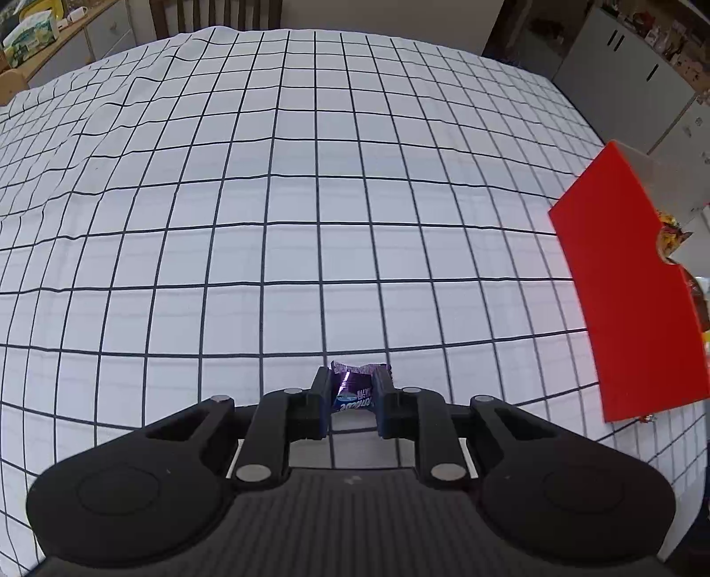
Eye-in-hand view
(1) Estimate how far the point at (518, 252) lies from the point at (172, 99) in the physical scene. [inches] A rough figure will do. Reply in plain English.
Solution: Approximately 14 inches.
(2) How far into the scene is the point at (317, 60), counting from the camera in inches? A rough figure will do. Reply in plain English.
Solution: Maybe 13 inches.
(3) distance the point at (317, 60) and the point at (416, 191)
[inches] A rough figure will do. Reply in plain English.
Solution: My estimate is 9 inches.
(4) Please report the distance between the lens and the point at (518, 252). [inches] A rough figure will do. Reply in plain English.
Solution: The depth is 10 inches.
